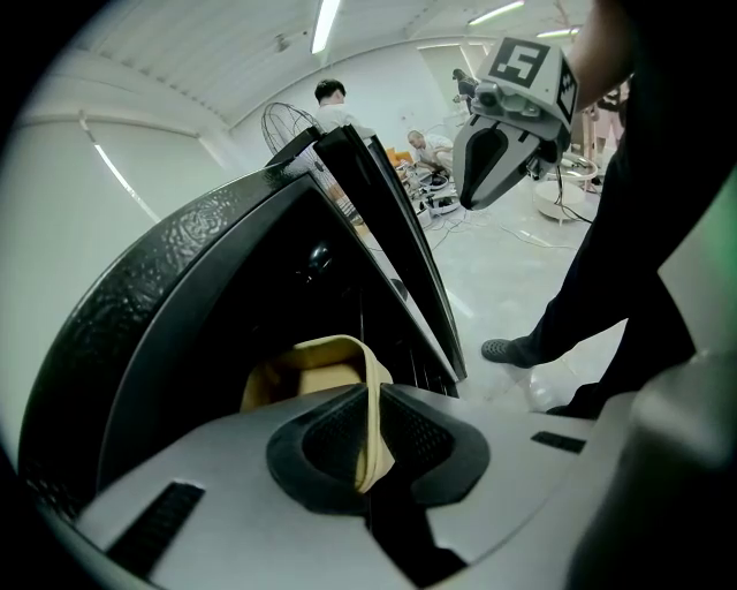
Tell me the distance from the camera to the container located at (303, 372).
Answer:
About 7.0 inches
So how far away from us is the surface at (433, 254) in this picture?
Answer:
About 58.1 inches
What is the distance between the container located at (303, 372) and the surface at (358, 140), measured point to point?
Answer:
About 10.0 inches
